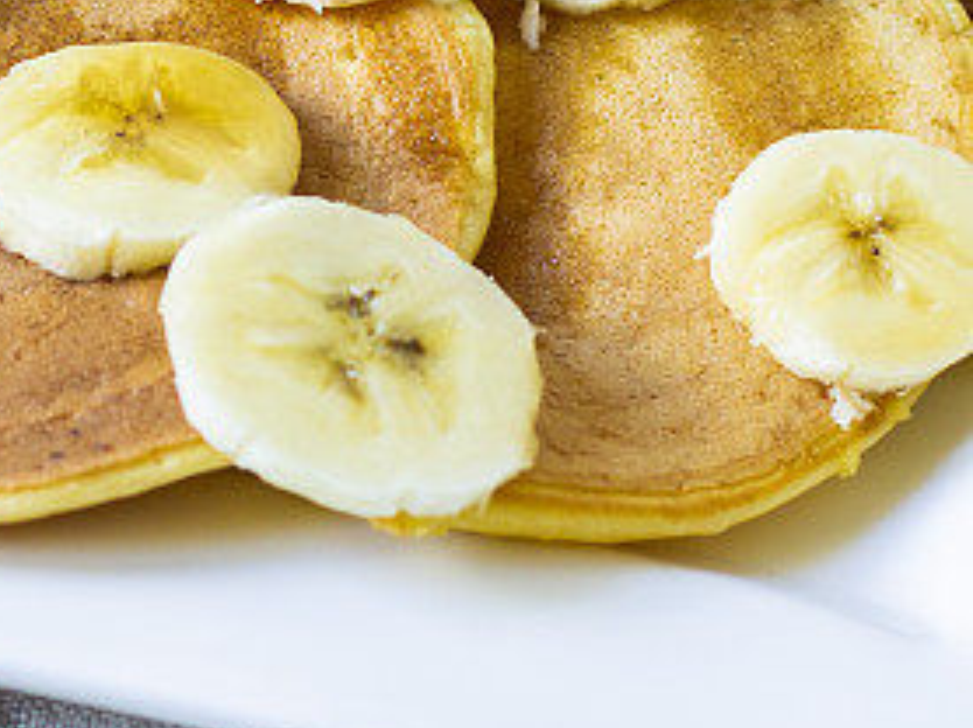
(1) The banana slice near (351,358) width?
Solution: approx. 0.037 m
(2) What's the depth to the banana slice near (351,358)?
Solution: approx. 0.429 m
